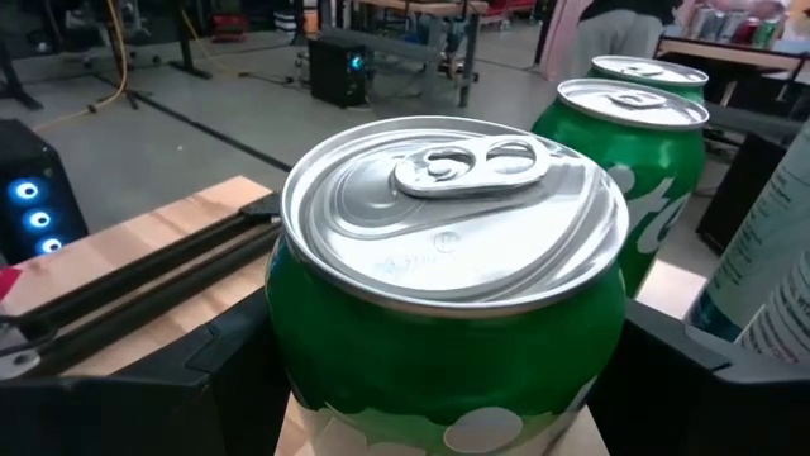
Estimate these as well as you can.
vertical offset of the green can at (667, 76) from the tool axis in the end effector's frame? Answer in a sentence.
The up/down move of the end effector in its own frame that lines it up with the green can at (667, 76) is 53 millimetres up.

lateral delta fingertips to the green can at (667, 76)
Answer in a sentence.
The left-right offset of the green can at (667, 76) with respect to the end effector is 115 millimetres to the right.

how far till the fingertips are even with the green can at (667, 76)
Answer in a sentence.
Counting only the direction the gripper points, the green can at (667, 76) is ahead of the jaw tips by 110 millimetres.

